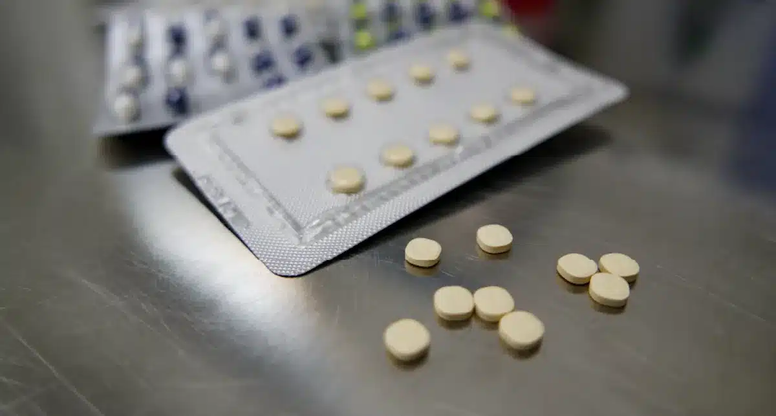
the blister pack at pixel (379, 136) depth ... 176 mm.
the round tablet at pixel (407, 339) to the blister pack at pixel (379, 136) dist ... 48 mm.
depth at the round tablet at pixel (407, 339) ... 143 mm.
